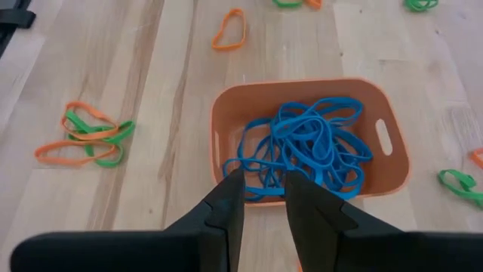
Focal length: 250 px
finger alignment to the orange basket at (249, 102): Left 0.5 cm; up 0.5 cm.
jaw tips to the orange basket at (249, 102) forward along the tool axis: 13.4 cm.
